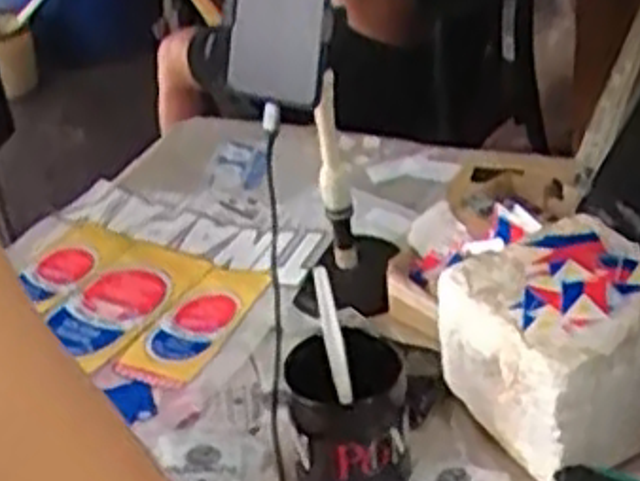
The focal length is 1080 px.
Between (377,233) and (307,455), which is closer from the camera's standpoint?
(307,455)

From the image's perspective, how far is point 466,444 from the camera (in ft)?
2.569

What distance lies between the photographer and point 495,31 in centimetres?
201.8

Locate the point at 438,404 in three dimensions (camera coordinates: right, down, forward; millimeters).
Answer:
(89, 123, 814)

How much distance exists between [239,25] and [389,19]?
3.441 feet

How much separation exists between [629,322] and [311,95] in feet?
0.894

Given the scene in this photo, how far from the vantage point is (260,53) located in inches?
30.93

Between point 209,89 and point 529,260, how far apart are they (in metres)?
1.411

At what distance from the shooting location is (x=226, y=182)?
115.2cm

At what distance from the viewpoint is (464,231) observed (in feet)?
3.060

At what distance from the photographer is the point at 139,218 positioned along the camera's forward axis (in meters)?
1.126

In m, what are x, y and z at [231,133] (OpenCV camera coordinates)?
(-0.099, -0.121, 1.236)

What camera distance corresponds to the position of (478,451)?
0.778m

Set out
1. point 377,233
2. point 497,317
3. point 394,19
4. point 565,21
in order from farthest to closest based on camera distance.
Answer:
1. point 565,21
2. point 394,19
3. point 377,233
4. point 497,317

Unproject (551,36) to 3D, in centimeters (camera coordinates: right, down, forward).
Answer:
(61.1, -53.8, 280.1)

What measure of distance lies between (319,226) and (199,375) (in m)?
0.186

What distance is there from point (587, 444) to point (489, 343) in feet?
0.306

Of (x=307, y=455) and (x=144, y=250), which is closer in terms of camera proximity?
(x=307, y=455)

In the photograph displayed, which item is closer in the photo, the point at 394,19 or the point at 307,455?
the point at 307,455

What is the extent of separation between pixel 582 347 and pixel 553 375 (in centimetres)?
2.8

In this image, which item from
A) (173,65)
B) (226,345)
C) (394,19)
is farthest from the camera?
(173,65)

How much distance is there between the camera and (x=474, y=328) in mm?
755

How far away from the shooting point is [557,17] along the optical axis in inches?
106.11
